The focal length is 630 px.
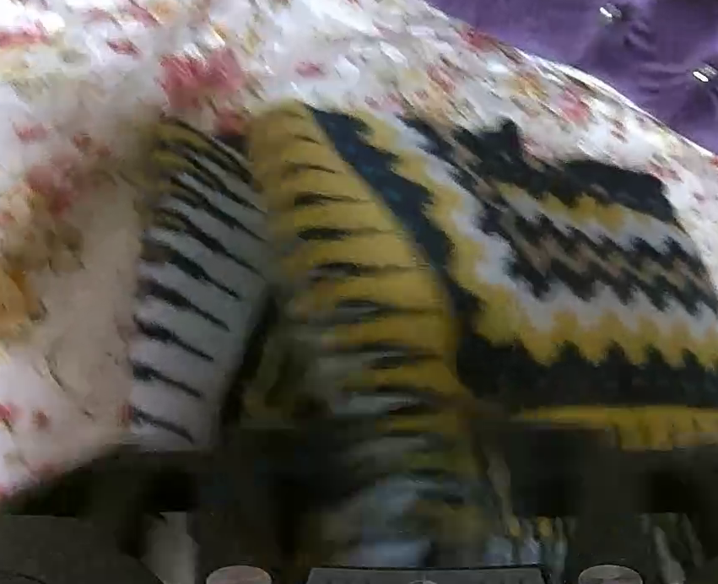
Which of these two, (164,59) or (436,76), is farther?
(436,76)

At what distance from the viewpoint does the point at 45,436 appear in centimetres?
14.4

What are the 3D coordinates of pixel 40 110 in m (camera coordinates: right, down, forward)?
(-0.117, -0.063, 0.200)

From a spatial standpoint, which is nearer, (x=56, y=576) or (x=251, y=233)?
(x=56, y=576)

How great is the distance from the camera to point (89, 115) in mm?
189

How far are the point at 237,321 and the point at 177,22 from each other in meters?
0.155

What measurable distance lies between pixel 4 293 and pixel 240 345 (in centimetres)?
6.8

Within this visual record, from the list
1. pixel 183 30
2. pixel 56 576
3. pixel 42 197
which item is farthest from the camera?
pixel 183 30

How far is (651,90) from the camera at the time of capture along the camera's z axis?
411 millimetres

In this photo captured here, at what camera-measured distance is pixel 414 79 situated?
29.8 centimetres

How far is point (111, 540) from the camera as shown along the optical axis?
6.8 centimetres

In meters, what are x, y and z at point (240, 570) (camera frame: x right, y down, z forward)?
(-0.014, 0.031, 0.065)

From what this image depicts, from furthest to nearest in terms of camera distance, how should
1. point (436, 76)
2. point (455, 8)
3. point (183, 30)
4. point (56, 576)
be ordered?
point (455, 8) > point (436, 76) > point (183, 30) > point (56, 576)

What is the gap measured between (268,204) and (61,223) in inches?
2.49

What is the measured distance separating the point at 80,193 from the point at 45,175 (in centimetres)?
1.4

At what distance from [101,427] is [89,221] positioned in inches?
2.53

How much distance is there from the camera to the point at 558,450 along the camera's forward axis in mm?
90

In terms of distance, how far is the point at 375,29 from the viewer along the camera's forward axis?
1.012 feet

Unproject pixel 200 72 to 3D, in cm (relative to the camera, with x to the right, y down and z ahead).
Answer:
(-6.1, -8.2, 22.3)

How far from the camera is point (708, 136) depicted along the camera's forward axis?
0.429 metres

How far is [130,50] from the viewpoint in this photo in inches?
9.24

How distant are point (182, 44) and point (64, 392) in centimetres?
13.8

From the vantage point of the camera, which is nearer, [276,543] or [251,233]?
[276,543]
